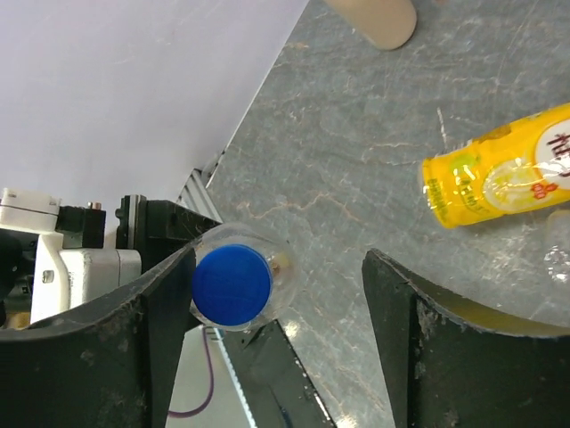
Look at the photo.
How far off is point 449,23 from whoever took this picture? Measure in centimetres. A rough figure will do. Depth: 38 centimetres.
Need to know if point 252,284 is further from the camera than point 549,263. No
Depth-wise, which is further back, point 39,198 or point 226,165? It's point 226,165.
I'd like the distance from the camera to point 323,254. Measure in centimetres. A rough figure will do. 45 centimetres.
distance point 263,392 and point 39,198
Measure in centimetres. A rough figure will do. It's about 42 centimetres.
